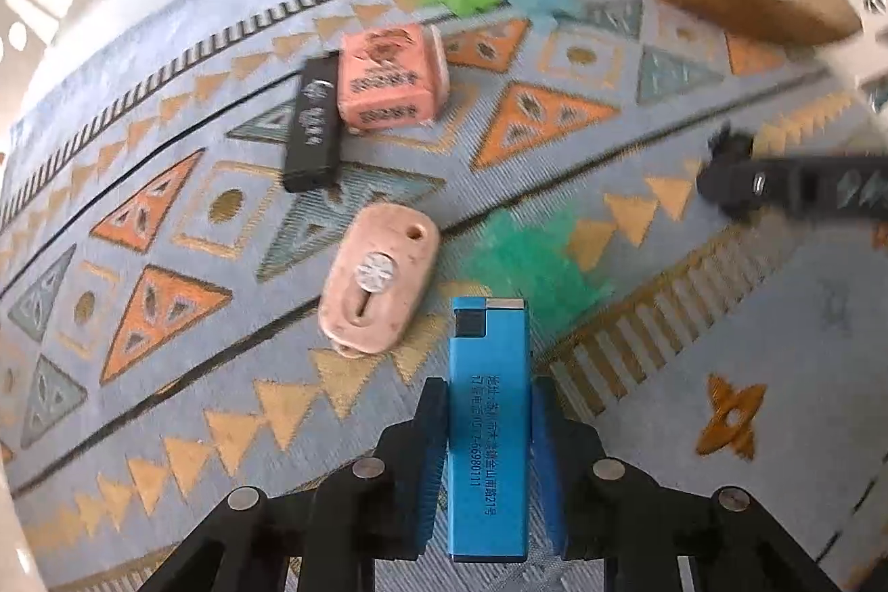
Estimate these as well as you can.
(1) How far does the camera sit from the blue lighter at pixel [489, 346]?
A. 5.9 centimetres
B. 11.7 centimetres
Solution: B.
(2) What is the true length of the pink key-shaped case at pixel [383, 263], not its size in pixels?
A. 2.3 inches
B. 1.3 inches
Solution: A.
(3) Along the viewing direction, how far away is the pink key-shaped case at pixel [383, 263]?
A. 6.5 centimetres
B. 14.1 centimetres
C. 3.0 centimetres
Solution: B.
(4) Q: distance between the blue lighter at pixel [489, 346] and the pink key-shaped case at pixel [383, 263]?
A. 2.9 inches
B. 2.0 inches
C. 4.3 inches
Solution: B.
